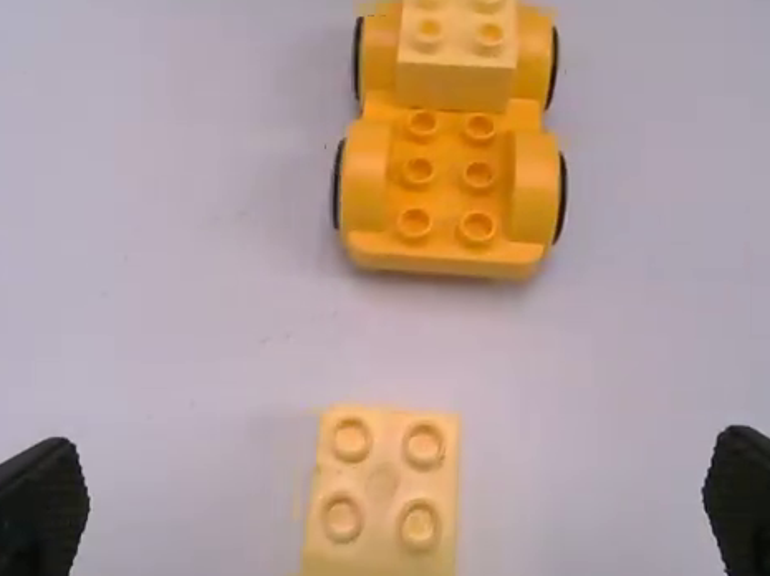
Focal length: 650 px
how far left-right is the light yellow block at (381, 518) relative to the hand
0.003m to the left
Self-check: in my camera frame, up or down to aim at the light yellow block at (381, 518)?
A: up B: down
B
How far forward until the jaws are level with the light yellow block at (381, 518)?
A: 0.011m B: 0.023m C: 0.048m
B
